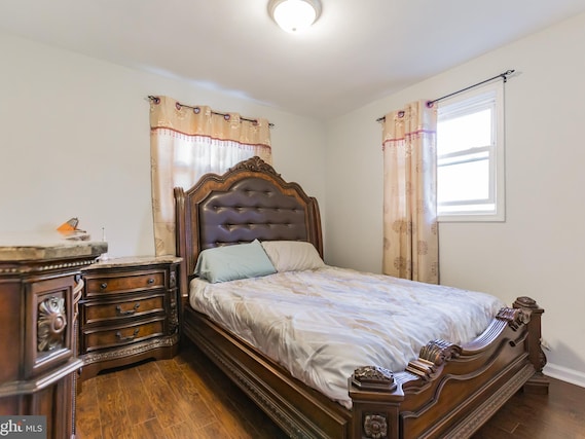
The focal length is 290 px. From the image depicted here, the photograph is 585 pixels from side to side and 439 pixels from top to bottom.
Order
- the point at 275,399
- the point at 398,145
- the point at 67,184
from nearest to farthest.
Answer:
the point at 275,399 → the point at 67,184 → the point at 398,145

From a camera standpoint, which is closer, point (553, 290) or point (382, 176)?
point (553, 290)

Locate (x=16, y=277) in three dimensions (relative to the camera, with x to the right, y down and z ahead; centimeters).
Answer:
(-56, 12, 62)

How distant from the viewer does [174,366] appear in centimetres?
228

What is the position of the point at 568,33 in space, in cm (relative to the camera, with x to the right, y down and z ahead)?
(192, -130, 195)

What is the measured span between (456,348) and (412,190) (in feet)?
6.02

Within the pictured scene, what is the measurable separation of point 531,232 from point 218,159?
9.45 ft

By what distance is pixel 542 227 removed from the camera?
2074mm

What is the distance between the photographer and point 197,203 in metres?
2.88

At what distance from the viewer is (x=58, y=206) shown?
2.39m

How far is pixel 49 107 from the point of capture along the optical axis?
238 centimetres

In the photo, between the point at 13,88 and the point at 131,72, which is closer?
the point at 13,88

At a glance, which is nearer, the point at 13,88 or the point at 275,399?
the point at 275,399

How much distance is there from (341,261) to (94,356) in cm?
267

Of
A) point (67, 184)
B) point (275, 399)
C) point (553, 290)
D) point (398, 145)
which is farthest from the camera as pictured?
point (398, 145)

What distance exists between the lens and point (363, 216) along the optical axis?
346 centimetres

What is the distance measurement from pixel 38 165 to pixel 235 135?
1.68 m

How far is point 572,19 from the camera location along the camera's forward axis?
1928 millimetres

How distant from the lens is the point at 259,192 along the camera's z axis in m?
3.22

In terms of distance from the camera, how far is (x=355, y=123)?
141 inches

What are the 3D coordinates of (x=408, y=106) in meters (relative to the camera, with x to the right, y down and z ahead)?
(1.15, -1.12, 2.83)

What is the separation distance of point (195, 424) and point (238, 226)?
69.7 inches

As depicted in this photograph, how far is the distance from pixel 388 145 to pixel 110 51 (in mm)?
2639
